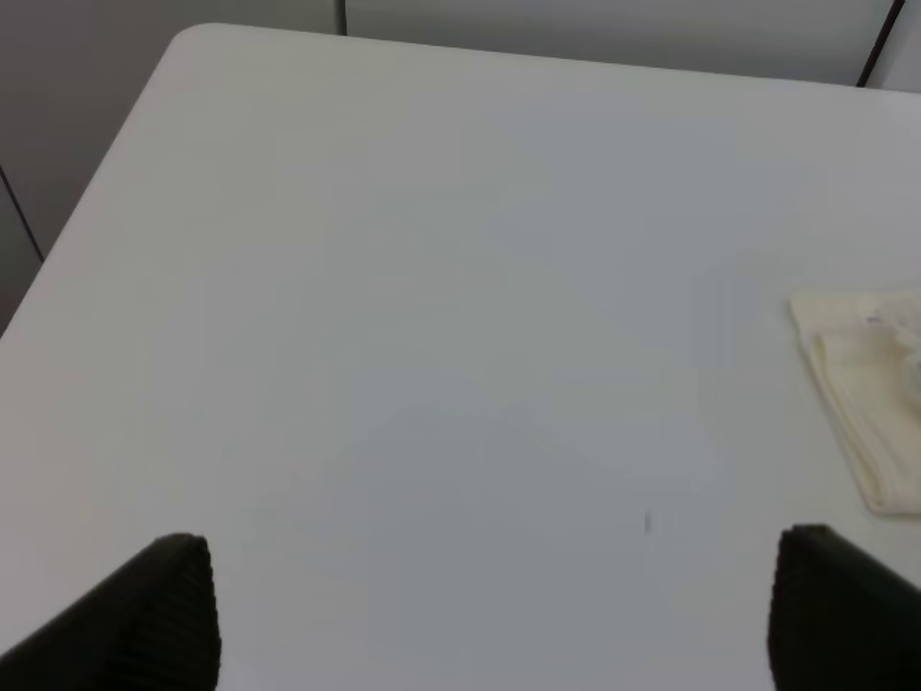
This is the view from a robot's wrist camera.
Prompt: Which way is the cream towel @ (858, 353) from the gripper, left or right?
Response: Looks like right.

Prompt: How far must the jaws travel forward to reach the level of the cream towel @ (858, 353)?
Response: Approx. 316 mm.

